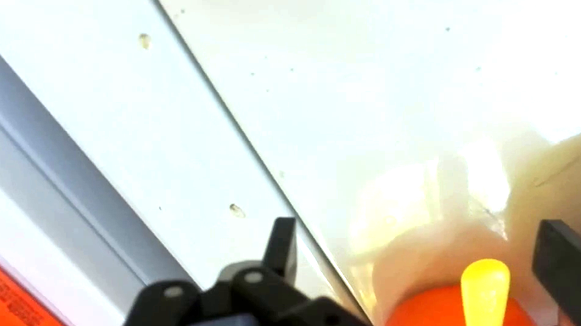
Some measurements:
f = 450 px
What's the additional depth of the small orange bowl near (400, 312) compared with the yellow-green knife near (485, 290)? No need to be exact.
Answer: 72 millimetres
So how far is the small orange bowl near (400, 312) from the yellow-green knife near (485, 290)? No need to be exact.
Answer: 83 millimetres
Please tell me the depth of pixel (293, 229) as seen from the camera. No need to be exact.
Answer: 145 millimetres
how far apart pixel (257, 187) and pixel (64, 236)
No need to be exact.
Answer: 143 millimetres
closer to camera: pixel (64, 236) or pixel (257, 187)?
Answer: pixel (257, 187)
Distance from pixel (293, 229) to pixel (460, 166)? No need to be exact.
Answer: 130 millimetres
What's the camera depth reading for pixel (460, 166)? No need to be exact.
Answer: 236 millimetres
